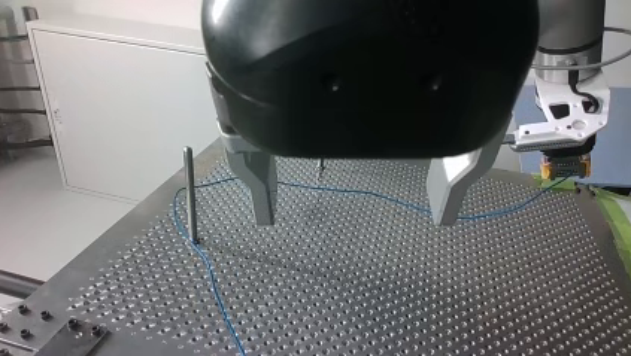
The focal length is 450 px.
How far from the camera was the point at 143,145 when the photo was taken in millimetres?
1813

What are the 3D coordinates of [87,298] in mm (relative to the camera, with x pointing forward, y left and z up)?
(567, 285, -151)

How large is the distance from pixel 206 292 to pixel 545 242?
22.28 inches

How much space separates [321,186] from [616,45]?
4.065ft

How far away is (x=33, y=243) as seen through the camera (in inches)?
66.67

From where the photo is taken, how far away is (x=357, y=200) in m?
0.837

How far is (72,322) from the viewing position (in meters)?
0.524

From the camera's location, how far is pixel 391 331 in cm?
56.1

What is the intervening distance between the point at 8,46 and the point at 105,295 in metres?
1.901

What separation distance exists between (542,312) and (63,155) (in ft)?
6.333

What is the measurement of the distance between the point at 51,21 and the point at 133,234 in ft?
4.683

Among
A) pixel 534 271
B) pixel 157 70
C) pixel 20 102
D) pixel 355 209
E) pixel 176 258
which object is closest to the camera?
pixel 176 258

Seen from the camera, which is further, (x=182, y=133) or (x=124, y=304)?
(x=182, y=133)

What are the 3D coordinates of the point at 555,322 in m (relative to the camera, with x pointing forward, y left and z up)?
(0.598, -0.321, -0.194)

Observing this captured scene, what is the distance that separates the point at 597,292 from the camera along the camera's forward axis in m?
0.661

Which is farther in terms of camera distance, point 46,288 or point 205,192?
point 205,192

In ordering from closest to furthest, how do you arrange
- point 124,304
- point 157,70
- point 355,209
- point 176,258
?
point 124,304 < point 176,258 < point 355,209 < point 157,70

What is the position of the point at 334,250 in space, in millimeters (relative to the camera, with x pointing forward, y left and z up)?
(697, -30, -113)

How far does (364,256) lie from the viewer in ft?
2.259

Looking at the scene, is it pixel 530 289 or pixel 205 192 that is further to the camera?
pixel 205 192

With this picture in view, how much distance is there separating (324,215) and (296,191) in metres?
0.092

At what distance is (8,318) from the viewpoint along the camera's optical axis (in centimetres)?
52.8

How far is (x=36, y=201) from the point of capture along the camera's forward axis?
1.926 m
